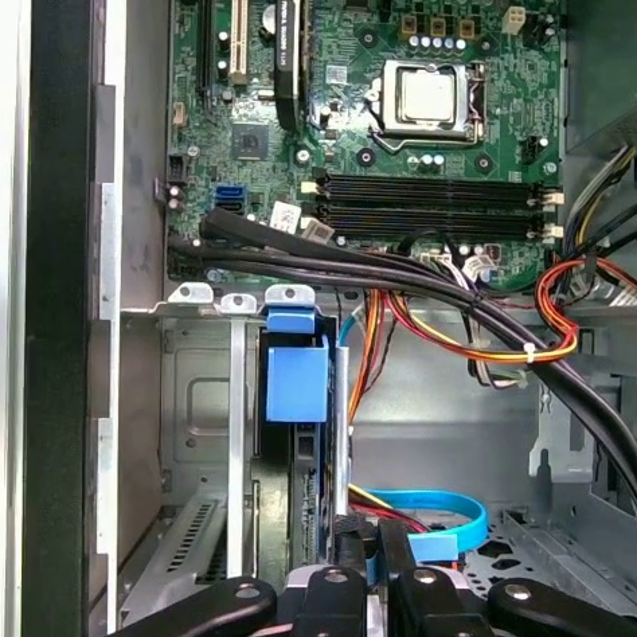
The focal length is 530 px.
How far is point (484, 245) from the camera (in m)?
0.33
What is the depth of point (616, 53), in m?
0.29
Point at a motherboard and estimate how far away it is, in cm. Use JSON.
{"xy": [355, 124], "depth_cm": 32.8}
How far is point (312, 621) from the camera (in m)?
0.09
